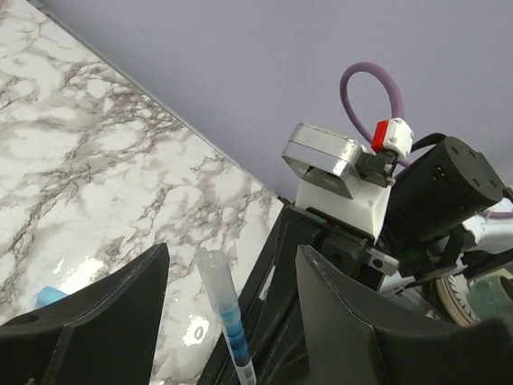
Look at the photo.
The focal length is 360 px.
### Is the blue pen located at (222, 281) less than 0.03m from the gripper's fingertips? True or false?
True

